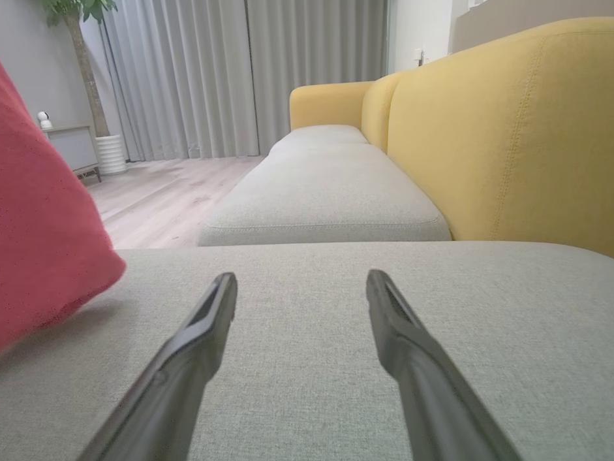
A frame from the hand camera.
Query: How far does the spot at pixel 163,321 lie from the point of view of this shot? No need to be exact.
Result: approximately 298 mm
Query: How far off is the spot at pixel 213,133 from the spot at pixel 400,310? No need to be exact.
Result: approximately 4152 mm
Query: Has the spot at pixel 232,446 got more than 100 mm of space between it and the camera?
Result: yep
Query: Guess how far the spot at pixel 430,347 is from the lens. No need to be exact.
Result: approximately 75 mm
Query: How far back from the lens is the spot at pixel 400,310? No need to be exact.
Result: approximately 89 mm
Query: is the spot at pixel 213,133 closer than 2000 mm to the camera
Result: nope
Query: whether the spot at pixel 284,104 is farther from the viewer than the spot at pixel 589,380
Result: yep
